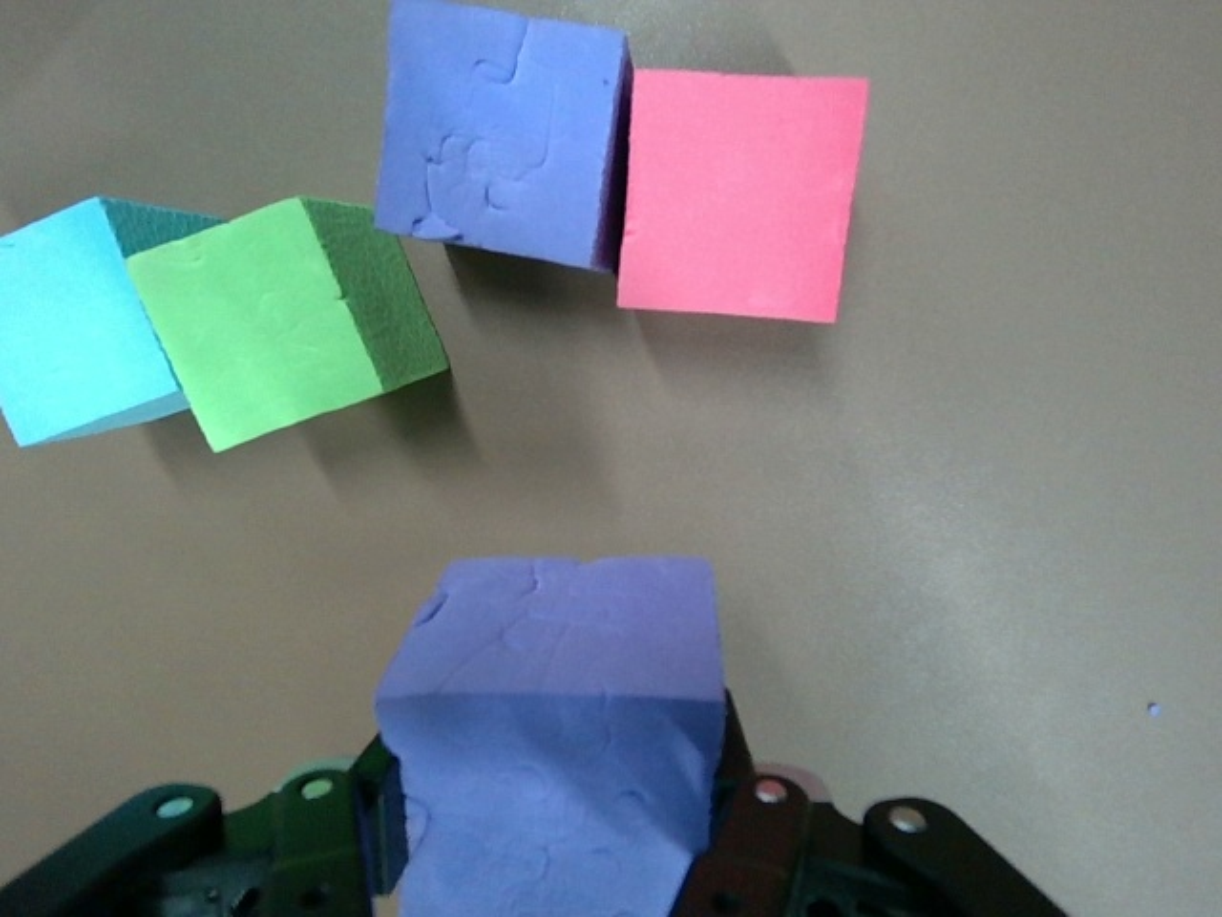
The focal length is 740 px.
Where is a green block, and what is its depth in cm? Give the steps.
Position in the image: (287, 310)
Edges: (168, 357), (408, 269)
Span in pixels = √((408 − 168)² + (357 − 269)²) = 256 px
Actual span ≈ 8.0 cm
Distance from the camera = focal length × actual span / span in pixels = 740 × 8.0 / 256 = 23.1 cm
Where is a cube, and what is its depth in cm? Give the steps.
Position in the image: (739, 161)
Edges: (733, 314), (751, 76)
Span in pixels = √((751 − 733)² + (314 − 76)²) = 239 px
Actual span ≈ 5.9 cm
Distance from the camera = focal length × actual span / span in pixels = 740 × 5.9 / 239 = 18.3 cm
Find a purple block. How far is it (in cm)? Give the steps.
Position in the image: (554, 686)
Edges: (384, 737), (720, 737)
Span in pixels = 720 − 384 = 336 px
Actual span ≈ 5.6 cm
Distance from the camera = focal length × actual span / span in pixels = 740 × 5.6 / 336 = 12.3 cm
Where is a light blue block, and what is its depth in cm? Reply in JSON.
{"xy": [86, 371], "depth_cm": 22.3}
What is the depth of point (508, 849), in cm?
12.6
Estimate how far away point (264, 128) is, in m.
0.258
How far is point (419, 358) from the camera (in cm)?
24.6
